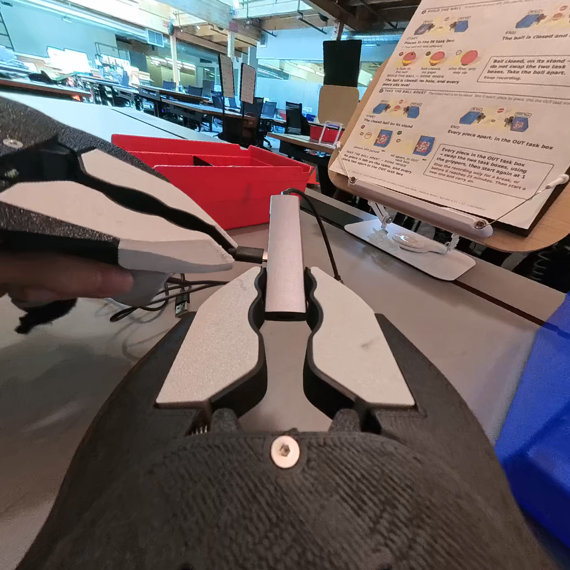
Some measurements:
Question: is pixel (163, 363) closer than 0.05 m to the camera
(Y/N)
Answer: N

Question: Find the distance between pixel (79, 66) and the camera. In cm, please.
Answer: Around 446.5 cm.

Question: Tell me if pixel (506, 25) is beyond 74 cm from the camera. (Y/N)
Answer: N

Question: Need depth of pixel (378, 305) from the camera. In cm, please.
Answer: I'd estimate 30.3 cm.

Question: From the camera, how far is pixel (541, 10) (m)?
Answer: About 0.300 m from the camera.

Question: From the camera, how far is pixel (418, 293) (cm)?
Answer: Depth: 34.2 cm.

